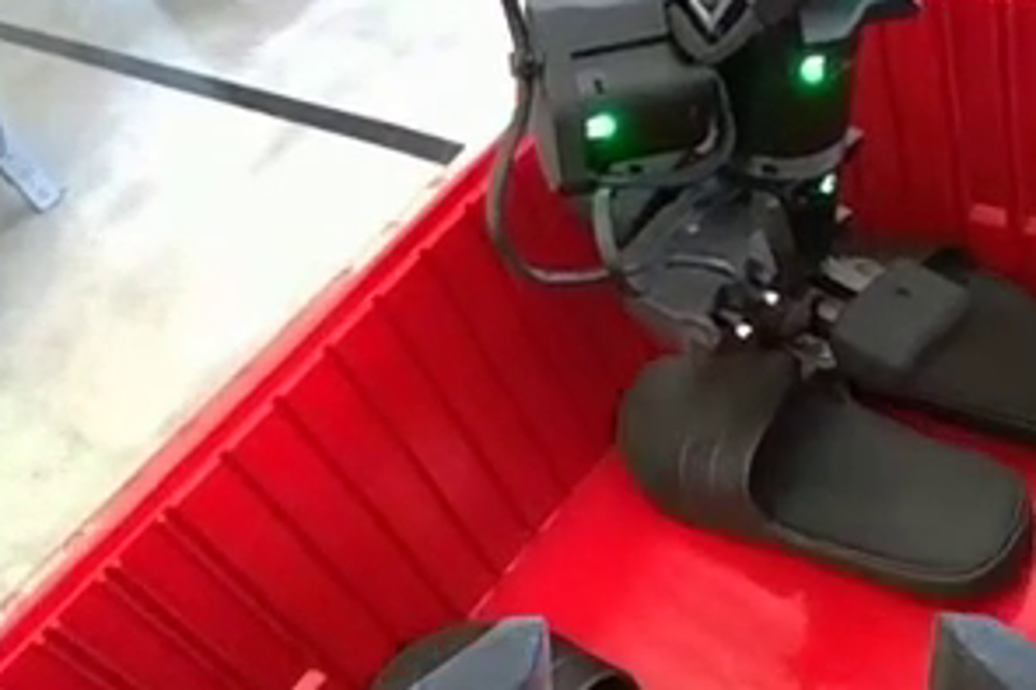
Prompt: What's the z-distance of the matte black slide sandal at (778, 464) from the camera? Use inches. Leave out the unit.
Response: 23.2

